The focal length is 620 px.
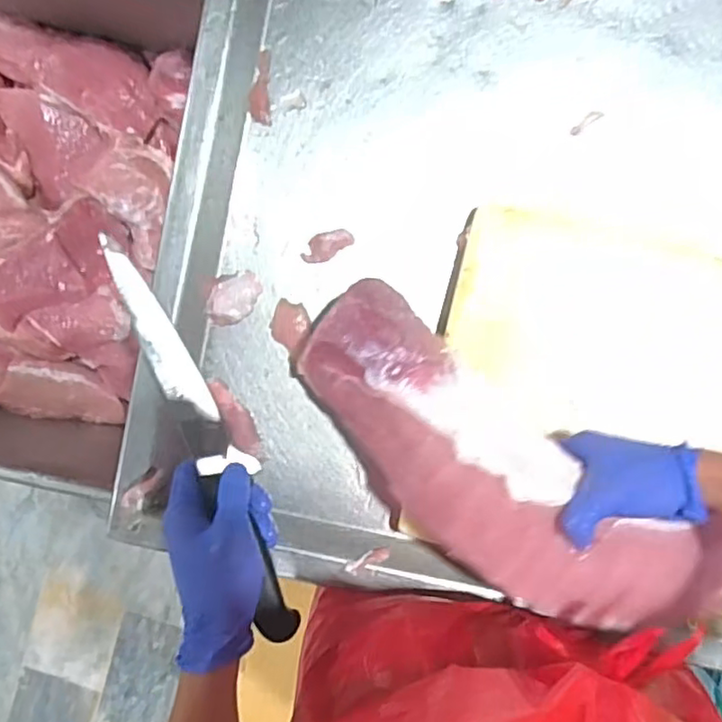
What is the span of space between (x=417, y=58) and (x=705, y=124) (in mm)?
268

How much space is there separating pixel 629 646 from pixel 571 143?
16.37 inches

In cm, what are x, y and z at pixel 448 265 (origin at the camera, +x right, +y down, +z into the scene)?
(8.0, -8.8, 56.6)

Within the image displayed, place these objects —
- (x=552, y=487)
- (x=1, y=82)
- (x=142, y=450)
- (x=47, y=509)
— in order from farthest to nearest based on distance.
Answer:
(x=47, y=509) → (x=1, y=82) → (x=142, y=450) → (x=552, y=487)

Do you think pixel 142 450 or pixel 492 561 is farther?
pixel 142 450

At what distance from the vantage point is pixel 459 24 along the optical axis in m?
0.56

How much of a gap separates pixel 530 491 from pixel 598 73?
381mm

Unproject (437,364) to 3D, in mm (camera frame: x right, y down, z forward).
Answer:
(59, 2, 480)

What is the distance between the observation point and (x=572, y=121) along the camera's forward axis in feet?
1.84

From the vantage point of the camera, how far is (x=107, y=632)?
1.51m

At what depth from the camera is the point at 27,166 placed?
98.2cm

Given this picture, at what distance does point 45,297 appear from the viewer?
0.96 metres

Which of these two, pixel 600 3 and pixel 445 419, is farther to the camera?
pixel 600 3

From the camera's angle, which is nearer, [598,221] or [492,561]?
[492,561]

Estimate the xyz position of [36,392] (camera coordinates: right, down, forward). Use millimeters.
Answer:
(-537, 51, 1023)

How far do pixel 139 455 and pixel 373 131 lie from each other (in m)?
0.36

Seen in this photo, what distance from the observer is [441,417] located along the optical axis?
46.7cm

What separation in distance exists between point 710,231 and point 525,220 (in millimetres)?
170

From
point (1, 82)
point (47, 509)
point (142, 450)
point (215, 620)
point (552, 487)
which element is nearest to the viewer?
point (215, 620)

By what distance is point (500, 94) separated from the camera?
562 mm

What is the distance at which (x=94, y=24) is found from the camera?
1119mm

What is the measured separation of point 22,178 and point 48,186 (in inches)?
1.52

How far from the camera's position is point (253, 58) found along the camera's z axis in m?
0.56
